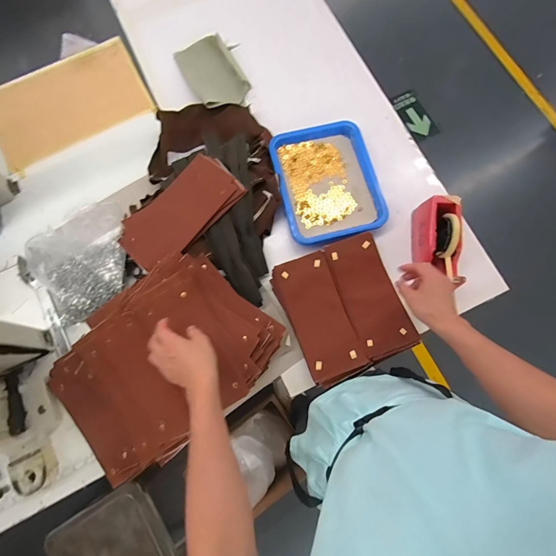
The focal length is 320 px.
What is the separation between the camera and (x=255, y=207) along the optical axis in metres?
0.715

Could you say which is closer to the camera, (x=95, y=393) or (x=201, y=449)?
(x=201, y=449)

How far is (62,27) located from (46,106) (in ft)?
4.890

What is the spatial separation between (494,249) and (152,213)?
73.16 inches

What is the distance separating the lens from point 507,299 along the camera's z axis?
6.163 ft

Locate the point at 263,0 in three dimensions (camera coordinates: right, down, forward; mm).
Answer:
(-37, -717, 838)

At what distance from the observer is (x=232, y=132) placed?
0.760m

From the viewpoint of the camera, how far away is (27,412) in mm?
660

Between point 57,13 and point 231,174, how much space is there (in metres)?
1.920

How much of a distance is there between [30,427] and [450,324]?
0.820 meters

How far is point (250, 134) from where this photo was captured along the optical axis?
765 millimetres

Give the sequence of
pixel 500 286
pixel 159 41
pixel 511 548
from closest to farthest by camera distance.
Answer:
pixel 511 548, pixel 500 286, pixel 159 41

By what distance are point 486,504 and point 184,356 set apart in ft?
1.356

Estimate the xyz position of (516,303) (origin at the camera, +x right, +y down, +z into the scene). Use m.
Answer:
(1.368, 0.144, 1.858)

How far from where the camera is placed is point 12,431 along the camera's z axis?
60.8cm

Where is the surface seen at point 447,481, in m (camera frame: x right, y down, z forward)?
(0.133, 0.160, 0.255)

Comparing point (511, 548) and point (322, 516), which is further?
point (322, 516)

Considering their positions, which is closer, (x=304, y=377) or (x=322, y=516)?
(x=322, y=516)

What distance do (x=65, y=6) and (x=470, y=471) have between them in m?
2.607

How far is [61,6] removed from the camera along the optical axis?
1.761 meters

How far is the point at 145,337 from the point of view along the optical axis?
629 mm

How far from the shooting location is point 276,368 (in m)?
0.690

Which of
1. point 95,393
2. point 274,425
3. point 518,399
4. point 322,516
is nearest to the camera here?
point 322,516
